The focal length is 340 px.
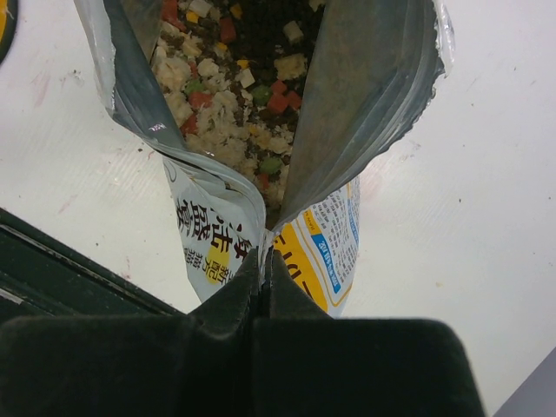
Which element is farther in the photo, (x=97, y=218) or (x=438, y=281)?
(x=438, y=281)

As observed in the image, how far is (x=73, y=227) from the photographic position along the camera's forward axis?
15.29 inches

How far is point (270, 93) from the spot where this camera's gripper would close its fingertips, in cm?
19.6

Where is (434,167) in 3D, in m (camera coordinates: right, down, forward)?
(0.184, -0.051, 0.404)

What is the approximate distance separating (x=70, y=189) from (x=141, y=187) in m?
0.078

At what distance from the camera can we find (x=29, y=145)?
0.366 m

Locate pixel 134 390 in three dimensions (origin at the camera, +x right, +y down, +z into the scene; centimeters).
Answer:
(-1.3, 1.6, 3.0)

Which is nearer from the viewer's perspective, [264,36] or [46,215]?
[264,36]

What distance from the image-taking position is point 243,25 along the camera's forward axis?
28.9 centimetres

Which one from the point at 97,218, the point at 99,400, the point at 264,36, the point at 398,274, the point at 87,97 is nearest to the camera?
the point at 99,400

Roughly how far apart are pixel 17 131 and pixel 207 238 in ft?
1.010

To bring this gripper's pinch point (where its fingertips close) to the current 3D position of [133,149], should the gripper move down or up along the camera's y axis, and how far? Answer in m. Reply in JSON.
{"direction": "up", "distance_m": 0.086}

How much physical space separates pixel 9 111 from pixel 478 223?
0.552m

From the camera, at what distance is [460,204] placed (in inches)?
16.39

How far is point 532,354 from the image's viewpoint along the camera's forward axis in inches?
18.54

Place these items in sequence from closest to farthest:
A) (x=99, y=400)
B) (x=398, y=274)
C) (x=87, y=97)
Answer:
(x=99, y=400) → (x=87, y=97) → (x=398, y=274)

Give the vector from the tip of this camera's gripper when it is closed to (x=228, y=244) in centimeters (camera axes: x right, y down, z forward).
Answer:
(-2.2, -0.2, 3.2)

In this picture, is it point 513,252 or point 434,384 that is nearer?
point 434,384

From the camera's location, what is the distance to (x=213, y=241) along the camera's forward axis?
0.633ft

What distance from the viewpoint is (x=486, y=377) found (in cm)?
47.4

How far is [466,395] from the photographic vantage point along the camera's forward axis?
0.096ft

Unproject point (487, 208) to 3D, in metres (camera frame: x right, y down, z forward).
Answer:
(0.258, -0.002, 0.420)

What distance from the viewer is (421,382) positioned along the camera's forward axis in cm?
3.0

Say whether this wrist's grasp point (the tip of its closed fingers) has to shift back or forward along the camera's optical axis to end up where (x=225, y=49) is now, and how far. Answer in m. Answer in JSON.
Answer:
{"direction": "forward", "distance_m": 0.143}

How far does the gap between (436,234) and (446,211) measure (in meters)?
0.031

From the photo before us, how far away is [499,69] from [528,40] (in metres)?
0.043
